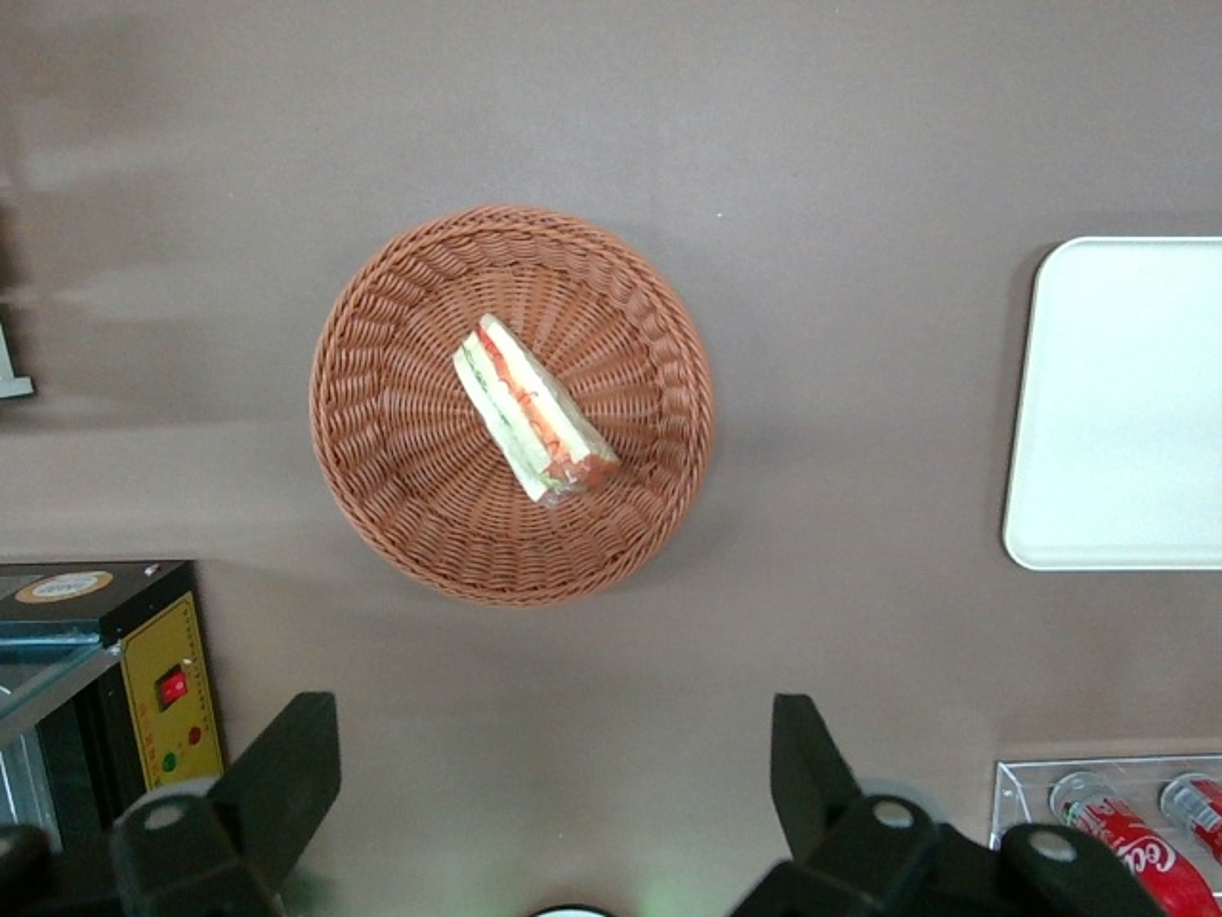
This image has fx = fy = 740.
Q: teleop here, will the basket fit between the pads at 0.5 m open?
(a) No (b) Yes
A: b
Q: nearer the camera? the sandwich or the basket
(a) the basket (b) the sandwich
A: b
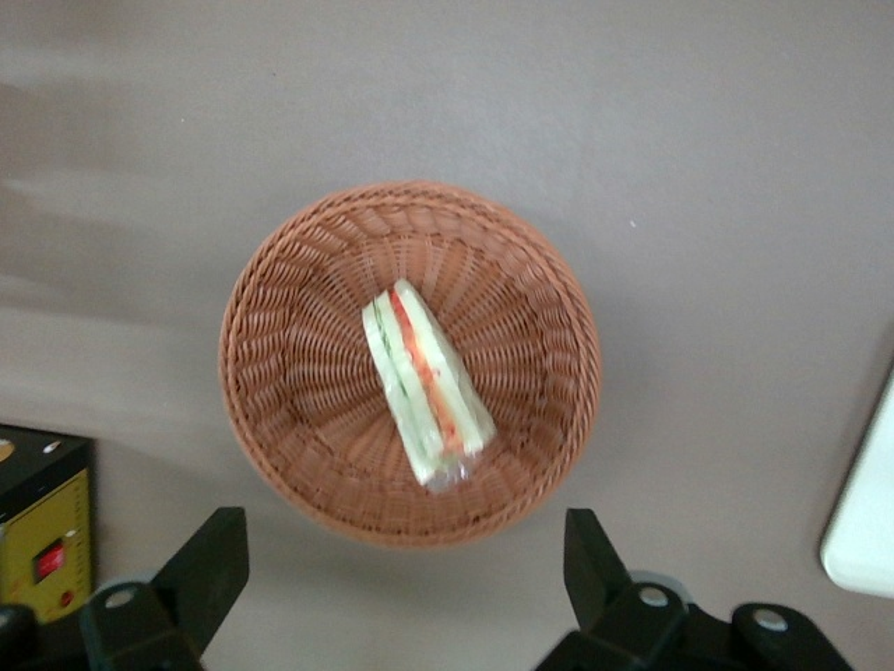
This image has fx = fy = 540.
Q: nearer the camera? the sandwich or the basket
(a) the basket (b) the sandwich
A: b
